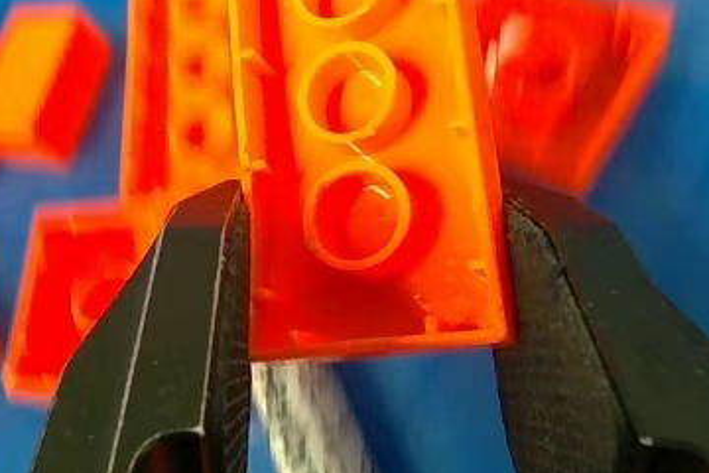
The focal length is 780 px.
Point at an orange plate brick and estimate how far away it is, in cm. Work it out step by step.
Position in the image: (367, 156)
Opposite edges: (238, 109), (483, 90)
Size in pixels = sqrt((483 - 238)**2 + (109 - 90)**2) = 246 px
Real size ~ 3.1 cm
Depth = focal length * real size / size in pixels = 780 * 3.1 / 246 = 9.8 cm
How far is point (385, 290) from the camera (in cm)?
9.1
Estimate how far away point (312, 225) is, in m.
0.093
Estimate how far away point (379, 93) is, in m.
0.099
